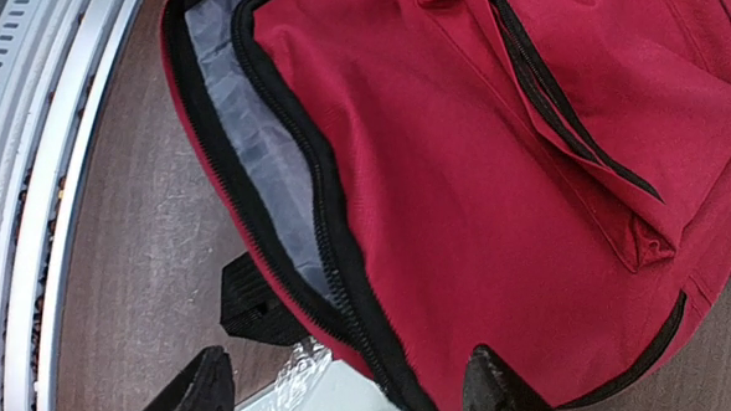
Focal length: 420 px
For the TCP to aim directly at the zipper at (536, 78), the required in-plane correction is 10.5 cm right and 3.5 cm up.
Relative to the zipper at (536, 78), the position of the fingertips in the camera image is lower.
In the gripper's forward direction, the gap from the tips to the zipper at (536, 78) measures 14.6 cm.
